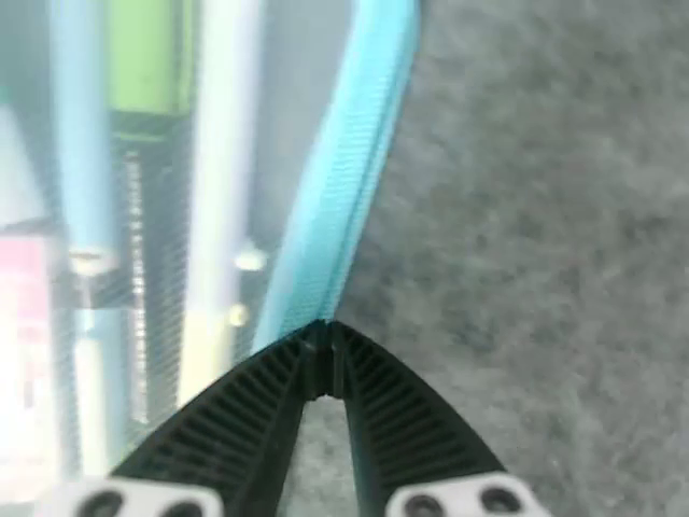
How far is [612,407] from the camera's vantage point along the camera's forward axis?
13.1 cm

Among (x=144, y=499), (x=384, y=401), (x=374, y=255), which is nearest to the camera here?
(x=144, y=499)

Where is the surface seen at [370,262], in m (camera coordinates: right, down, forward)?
(0.004, 0.001, 0.120)

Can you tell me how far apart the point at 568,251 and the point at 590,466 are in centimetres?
6.2

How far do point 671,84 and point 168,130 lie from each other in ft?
0.39

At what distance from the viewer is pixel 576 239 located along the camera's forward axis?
0.12 meters

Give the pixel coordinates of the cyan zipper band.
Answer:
(345,183)

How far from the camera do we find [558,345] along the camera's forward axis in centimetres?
12.6

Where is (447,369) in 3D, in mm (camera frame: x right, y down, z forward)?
(24, 29, 127)

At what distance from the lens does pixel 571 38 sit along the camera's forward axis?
0.367 feet

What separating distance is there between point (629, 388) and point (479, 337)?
0.04m

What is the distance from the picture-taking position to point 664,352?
128 millimetres

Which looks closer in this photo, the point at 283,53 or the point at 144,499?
the point at 144,499

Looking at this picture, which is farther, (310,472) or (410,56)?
(310,472)

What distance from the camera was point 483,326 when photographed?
0.12m

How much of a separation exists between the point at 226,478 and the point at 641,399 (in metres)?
0.11

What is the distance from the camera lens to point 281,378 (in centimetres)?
10.8

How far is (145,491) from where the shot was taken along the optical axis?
0.246ft
